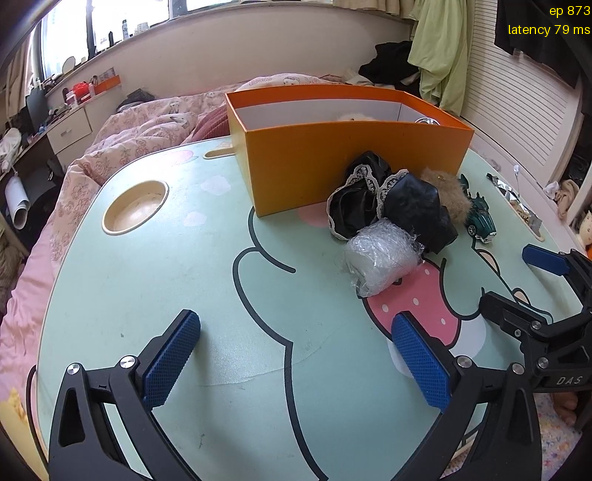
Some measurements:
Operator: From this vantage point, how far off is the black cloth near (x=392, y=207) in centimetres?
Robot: Looks like 12.2 cm.
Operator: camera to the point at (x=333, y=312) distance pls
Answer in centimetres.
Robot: Roughly 11.5 cm.
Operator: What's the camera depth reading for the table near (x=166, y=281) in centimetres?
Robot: Maybe 12.5 cm.
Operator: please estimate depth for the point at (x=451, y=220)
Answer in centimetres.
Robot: Somewhere near 14.1 cm.
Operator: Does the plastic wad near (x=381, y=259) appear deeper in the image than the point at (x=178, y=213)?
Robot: No.
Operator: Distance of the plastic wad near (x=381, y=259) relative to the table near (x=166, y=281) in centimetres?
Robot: Approximately 12.4 cm.
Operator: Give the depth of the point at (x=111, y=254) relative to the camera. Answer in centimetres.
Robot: Estimated at 13.9 cm.
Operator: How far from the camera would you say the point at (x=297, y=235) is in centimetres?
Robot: About 14.9 cm.
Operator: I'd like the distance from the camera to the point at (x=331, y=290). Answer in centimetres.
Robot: It's about 12.3 cm away.
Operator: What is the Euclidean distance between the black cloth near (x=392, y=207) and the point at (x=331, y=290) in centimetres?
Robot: About 6.0 cm apart.
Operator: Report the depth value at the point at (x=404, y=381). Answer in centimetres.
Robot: Its depth is about 8.8 cm.
